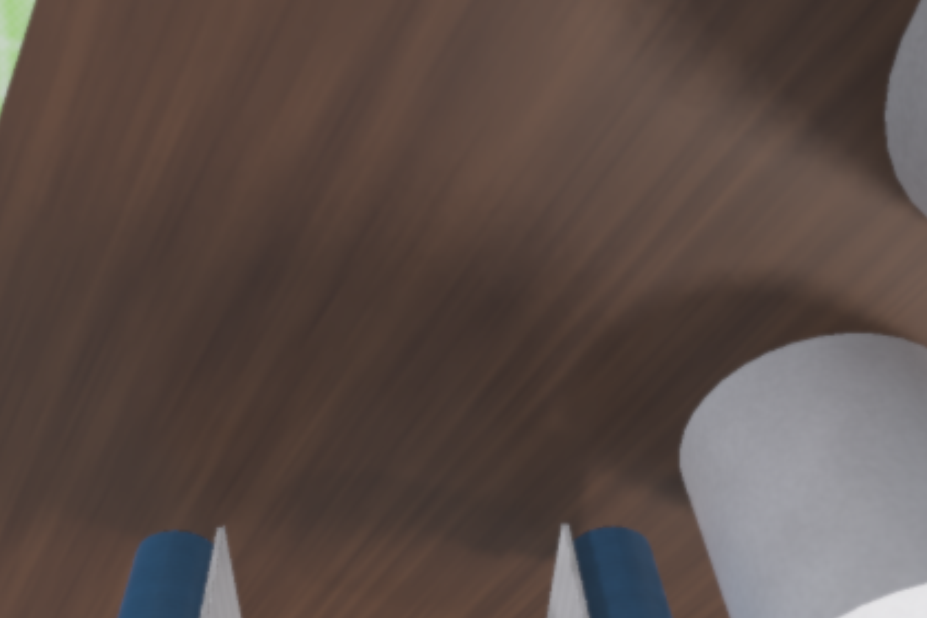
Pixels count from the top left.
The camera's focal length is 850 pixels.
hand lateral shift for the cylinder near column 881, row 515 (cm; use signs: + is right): 4.0
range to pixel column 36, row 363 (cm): 9.6
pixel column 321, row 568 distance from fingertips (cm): 1.9
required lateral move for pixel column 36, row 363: left
